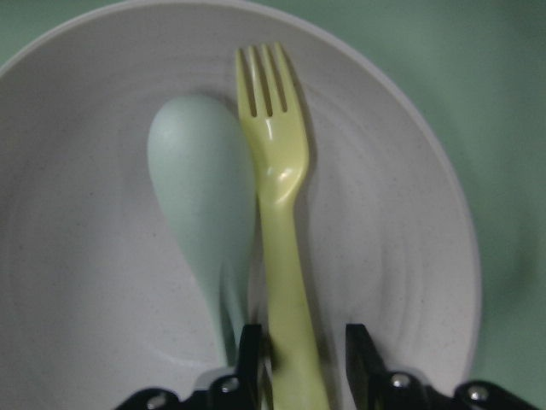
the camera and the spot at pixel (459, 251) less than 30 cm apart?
Yes

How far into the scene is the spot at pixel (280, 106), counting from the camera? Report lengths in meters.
0.146

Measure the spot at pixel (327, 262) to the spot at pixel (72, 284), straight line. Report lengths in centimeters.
10.5

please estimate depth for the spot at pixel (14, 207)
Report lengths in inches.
6.2

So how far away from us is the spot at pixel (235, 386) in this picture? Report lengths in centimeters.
11.1

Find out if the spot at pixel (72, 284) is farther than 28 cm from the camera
No

